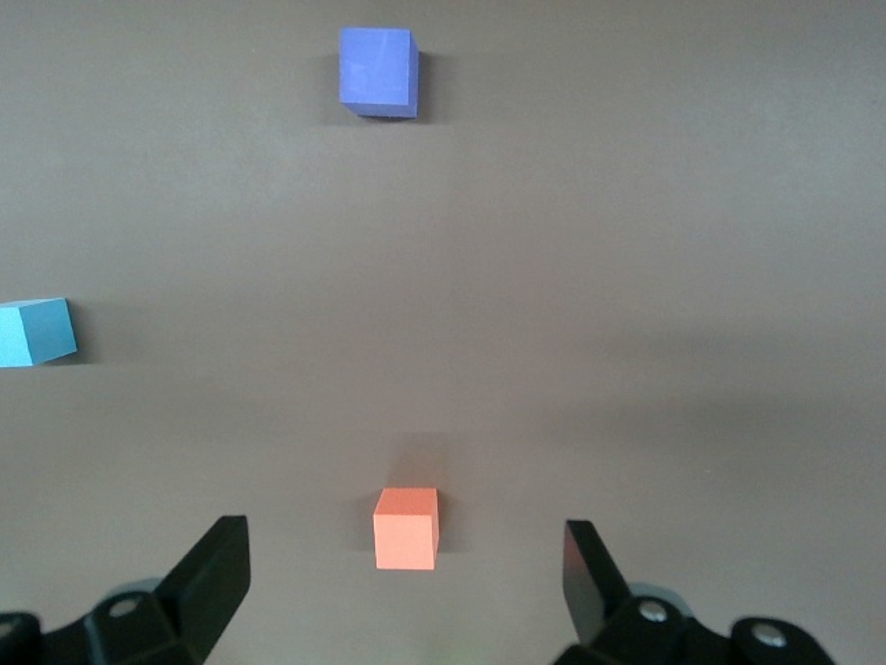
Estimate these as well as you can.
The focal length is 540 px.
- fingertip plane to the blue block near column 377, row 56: 12.5 in
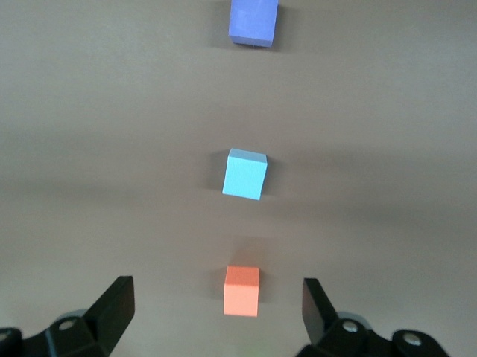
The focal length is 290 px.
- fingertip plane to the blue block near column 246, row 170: 10.9 in
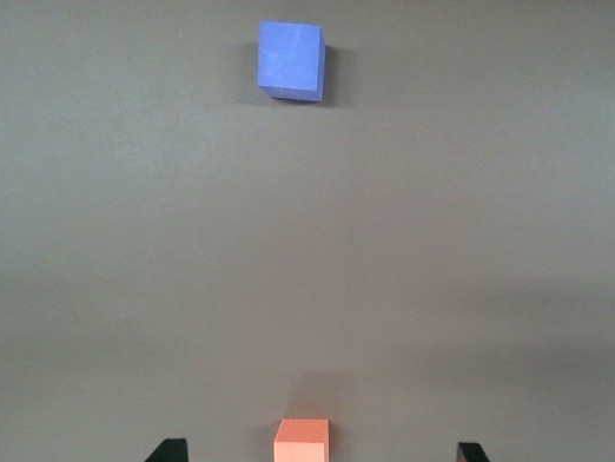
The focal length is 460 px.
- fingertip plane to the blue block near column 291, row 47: 12.3 in
